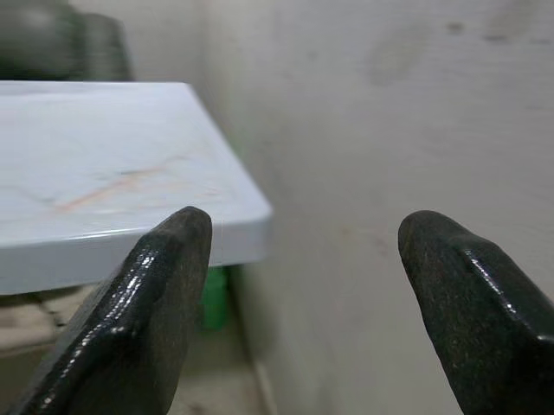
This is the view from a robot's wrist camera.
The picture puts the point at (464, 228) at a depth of 0.083m.
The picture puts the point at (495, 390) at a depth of 0.062m.
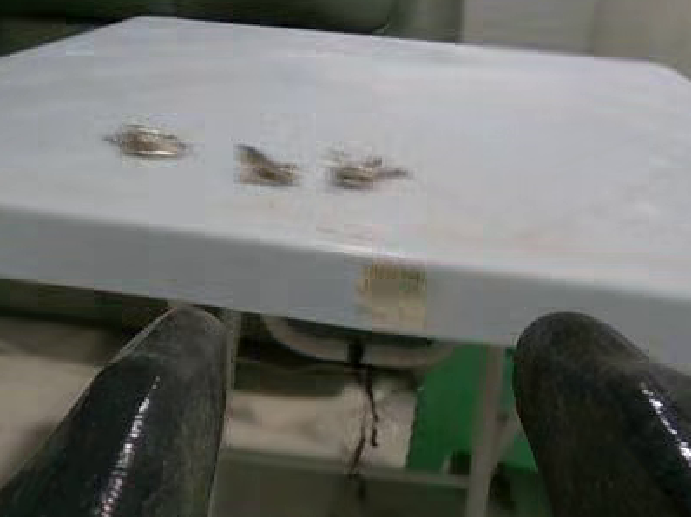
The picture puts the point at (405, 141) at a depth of 0.529m.
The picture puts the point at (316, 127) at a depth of 0.534m.
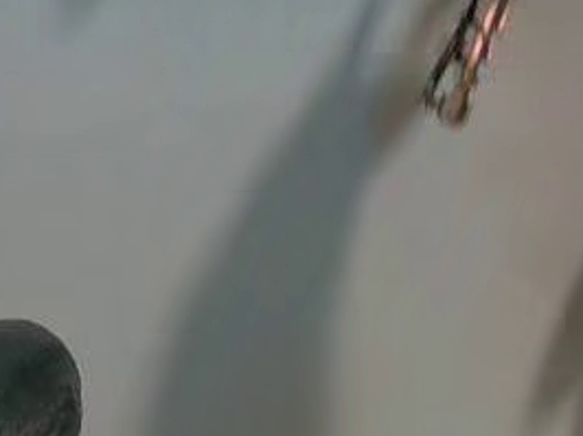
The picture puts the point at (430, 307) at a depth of 0.185m.
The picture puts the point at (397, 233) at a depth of 0.176m.
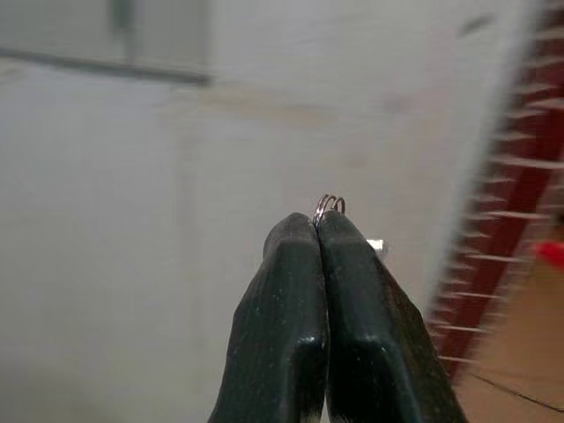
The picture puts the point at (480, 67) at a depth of 0.310m.
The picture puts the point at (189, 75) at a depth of 0.351m.
